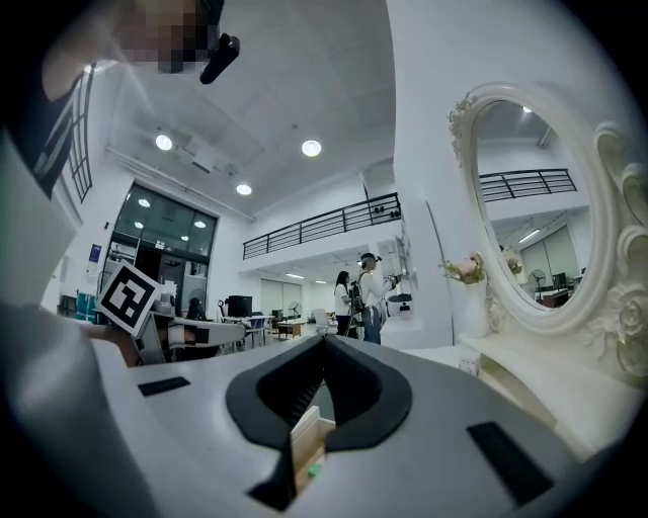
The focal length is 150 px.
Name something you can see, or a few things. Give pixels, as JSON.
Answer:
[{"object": "drawer", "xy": [309, 430]}, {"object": "green packet", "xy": [315, 468]}]

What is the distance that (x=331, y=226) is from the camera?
167.18 inches

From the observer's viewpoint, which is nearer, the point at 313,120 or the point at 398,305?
the point at 398,305

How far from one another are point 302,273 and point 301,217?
6.866 feet

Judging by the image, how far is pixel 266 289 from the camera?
5932 millimetres

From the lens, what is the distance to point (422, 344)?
1.007 metres

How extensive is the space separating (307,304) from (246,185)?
510.9cm

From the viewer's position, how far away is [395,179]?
319.9 centimetres

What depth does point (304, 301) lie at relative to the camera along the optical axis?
6.341 m

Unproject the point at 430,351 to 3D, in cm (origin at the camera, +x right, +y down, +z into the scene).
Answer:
(51.7, 44.5, 58.7)

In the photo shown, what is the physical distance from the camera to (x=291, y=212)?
16.864ft

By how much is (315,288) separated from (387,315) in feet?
13.277

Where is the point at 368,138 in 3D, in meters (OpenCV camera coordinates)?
(1.244, -3.427, 3.564)

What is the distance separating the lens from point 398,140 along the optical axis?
1.598m

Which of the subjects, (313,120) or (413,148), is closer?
(413,148)

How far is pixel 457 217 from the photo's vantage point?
71.6 centimetres

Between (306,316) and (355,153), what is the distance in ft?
20.322

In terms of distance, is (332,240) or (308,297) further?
(308,297)
